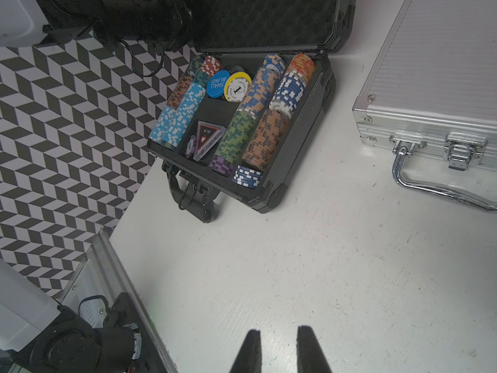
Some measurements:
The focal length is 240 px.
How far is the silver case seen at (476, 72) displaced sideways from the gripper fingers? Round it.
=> 18 cm to the right
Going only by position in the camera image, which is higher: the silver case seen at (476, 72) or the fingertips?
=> the silver case seen at (476, 72)
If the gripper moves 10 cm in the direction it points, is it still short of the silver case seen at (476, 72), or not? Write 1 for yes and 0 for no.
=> 1
